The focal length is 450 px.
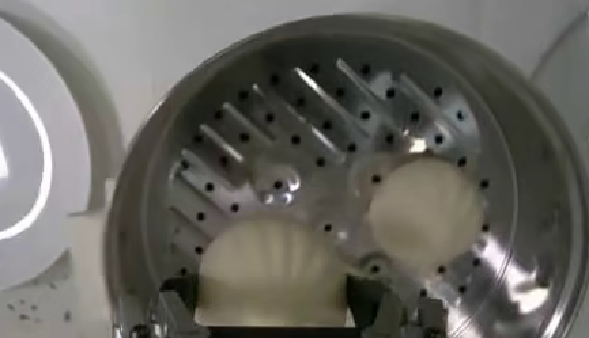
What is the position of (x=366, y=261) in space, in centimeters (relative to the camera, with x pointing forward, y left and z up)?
(35.7, -5.5, -7.2)

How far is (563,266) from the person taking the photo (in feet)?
1.00

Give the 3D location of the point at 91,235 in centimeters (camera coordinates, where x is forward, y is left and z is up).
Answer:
(29.1, 13.7, -4.5)

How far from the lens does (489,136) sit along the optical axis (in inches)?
13.14

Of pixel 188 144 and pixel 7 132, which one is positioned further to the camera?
pixel 7 132

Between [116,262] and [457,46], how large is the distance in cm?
23.7

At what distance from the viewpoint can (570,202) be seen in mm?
287

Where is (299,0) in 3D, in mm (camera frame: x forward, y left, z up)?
(449, -4, 165)

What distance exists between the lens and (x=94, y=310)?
0.31 meters

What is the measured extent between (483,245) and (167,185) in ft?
0.81

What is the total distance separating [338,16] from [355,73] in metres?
0.08

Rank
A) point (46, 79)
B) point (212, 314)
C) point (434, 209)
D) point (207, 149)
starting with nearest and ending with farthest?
point (212, 314)
point (434, 209)
point (207, 149)
point (46, 79)

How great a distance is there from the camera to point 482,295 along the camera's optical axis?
0.36 metres

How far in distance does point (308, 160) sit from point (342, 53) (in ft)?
0.26

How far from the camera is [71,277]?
1.657 ft

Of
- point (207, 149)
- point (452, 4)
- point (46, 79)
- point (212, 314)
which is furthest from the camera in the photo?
point (452, 4)

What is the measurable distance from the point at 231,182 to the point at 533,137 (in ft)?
0.66

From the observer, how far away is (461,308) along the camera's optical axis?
36.6 centimetres

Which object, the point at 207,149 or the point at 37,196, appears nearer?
the point at 207,149

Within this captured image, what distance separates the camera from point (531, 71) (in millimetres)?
481

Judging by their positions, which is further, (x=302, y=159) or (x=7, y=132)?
(x=7, y=132)

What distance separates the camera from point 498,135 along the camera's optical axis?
1.086ft

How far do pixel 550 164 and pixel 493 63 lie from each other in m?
0.08
